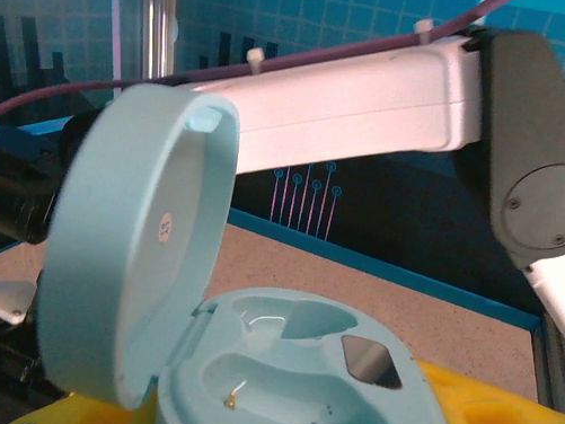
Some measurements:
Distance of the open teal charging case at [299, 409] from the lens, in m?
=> 0.061
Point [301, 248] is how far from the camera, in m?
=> 0.752
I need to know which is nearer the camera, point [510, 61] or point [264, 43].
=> point [510, 61]
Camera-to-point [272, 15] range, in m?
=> 0.683
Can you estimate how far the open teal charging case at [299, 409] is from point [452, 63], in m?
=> 0.206
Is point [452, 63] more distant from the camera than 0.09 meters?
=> Yes
